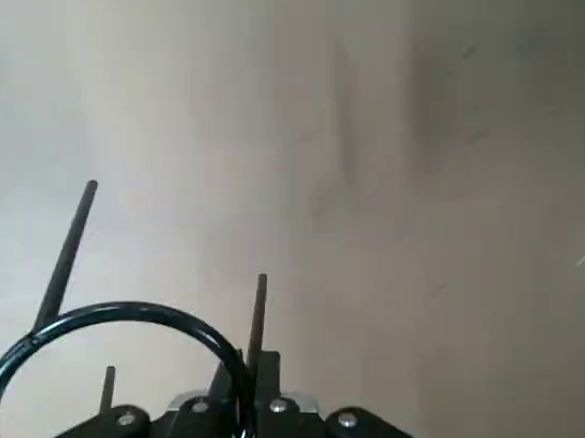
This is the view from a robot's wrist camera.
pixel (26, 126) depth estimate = 28 centimetres.
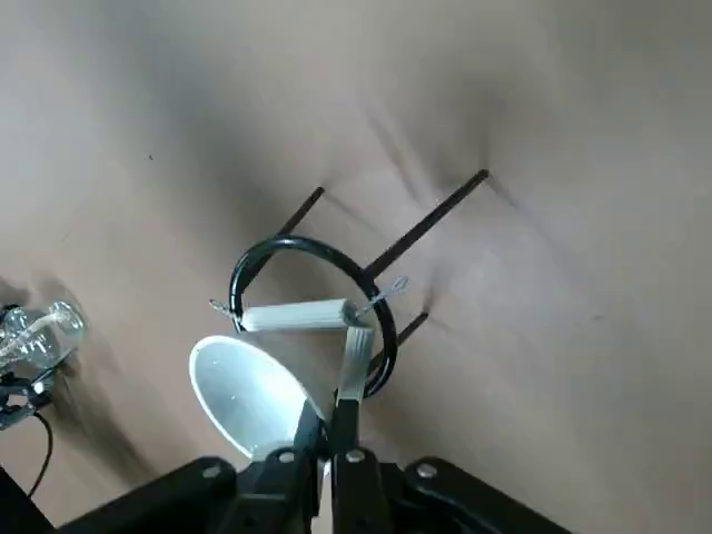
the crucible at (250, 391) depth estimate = 17 centimetres.
